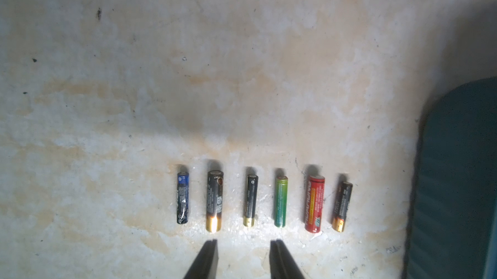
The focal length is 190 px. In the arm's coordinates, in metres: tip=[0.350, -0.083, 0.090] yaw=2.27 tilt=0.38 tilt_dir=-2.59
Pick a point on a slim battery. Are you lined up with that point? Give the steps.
Slim battery: at (252, 178)
Spot straight below the gripper: (244, 196)
Offset right in the image: about 0.007 m
Offset up in the image: about 0.016 m
Image right, in the arm's axes = (cos(yaw), sin(yaw)) = (cos(2.27), sin(2.27)) = (-0.644, 0.765)
Image up, in the arm's axes = (-sin(yaw), cos(yaw)) = (-0.765, -0.644)
Move = offset right * image right + offset up * image up = 0.007 * (-0.644, 0.765) + 0.016 * (-0.765, -0.644) = (-0.017, -0.005) m
Goal = tip + move = (0.350, -0.083) + (-0.017, -0.005) = (0.333, -0.088) m
Length of the move = sqrt((-0.017)^2 + (-0.005)^2) = 0.018 m
Lined up (within 0.02 m)? 0.018 < 0.02, so yes
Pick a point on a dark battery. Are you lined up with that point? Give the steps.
Dark battery: at (215, 176)
Spot straight below the gripper: (244, 196)
Offset right in the image: about -0.024 m
Offset up in the image: about 0.020 m
Image right, in the arm's axes = (cos(yaw), sin(yaw)) = (cos(2.27), sin(2.27)) = (-0.644, 0.765)
Image up, in the arm's axes = (-sin(yaw), cos(yaw)) = (-0.765, -0.644)
Move = offset right * image right + offset up * image up = -0.024 * (-0.644, 0.765) + 0.020 * (-0.765, -0.644) = (0.000, -0.031) m
Goal = tip + move = (0.350, -0.083) + (0.000, -0.031) = (0.350, -0.114) m
Length of the move = sqrt(0.000^2 + (-0.031)^2) = 0.031 m
Lined up (within 0.02 m)? 0.031 >= 0.02, so no
